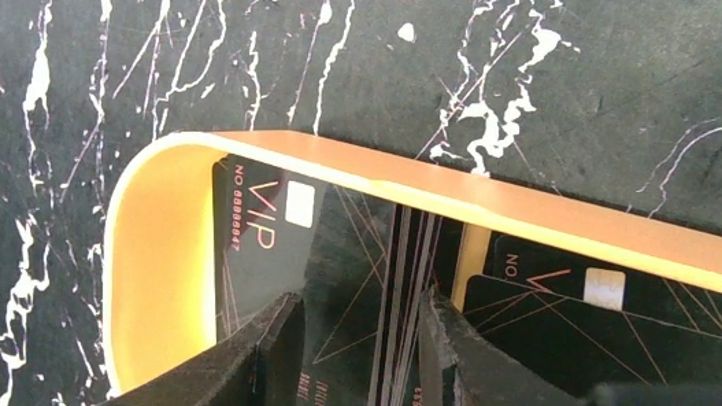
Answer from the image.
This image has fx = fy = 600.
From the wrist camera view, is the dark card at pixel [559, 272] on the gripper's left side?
No.
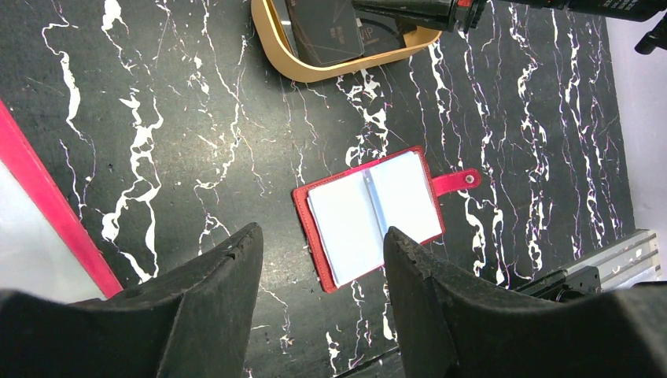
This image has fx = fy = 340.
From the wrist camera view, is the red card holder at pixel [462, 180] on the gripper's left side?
No.
